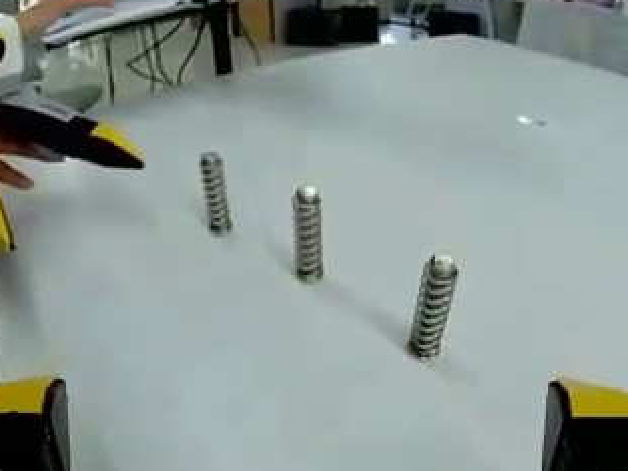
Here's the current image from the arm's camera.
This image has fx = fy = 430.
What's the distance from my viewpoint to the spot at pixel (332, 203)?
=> ~33.4 cm
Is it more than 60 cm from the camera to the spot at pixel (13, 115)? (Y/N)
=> N
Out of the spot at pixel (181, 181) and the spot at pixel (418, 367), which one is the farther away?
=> the spot at pixel (181, 181)
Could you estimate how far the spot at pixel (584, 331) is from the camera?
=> ~20.7 cm
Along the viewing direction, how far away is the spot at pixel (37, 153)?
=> ~29.3 cm
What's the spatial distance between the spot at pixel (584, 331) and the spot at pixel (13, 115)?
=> ~42.4 cm
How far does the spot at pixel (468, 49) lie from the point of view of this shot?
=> ~93.9 cm
